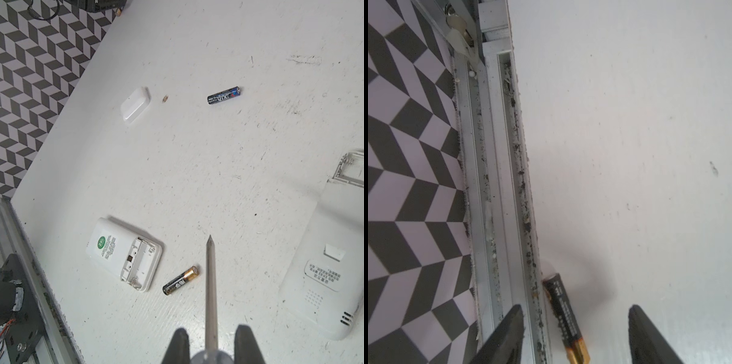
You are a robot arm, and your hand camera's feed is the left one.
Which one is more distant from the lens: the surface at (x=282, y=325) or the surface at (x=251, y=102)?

the surface at (x=251, y=102)

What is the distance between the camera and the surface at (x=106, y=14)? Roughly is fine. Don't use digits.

sixty-nine centimetres

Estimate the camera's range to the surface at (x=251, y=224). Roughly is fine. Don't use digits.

twenty-five centimetres

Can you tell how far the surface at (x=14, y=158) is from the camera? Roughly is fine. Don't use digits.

sixty-nine centimetres

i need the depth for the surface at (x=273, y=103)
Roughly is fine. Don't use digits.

twenty-nine centimetres

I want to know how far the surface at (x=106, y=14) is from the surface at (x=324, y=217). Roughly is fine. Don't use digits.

seventy centimetres

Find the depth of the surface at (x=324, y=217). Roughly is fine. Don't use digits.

twenty centimetres

